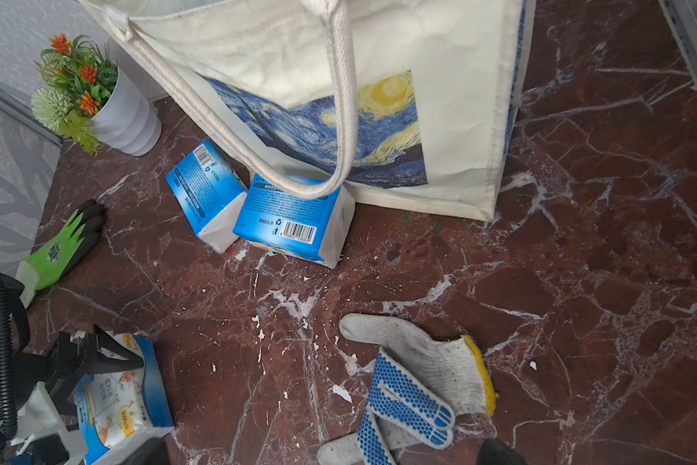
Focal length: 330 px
[request] To move the bag seen at (232, 45) toward the frame edge it is already nearest, should the wrist yaw right or left?
[reply] right
[request] With pixel columns counted from the left edge, is the bag seen at (232, 45)'s column minus the centre column positive or negative?
[reply] negative
